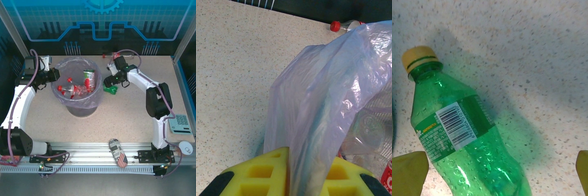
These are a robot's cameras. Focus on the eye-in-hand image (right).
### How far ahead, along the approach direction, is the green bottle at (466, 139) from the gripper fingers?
2.0 cm.

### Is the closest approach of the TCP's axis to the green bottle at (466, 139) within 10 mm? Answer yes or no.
No.

